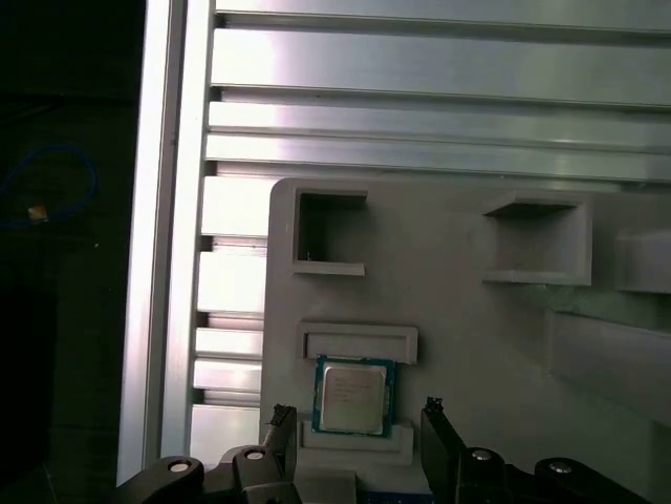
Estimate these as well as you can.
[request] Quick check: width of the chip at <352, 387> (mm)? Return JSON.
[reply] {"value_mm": 36}
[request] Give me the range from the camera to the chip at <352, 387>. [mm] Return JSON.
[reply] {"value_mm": 194}
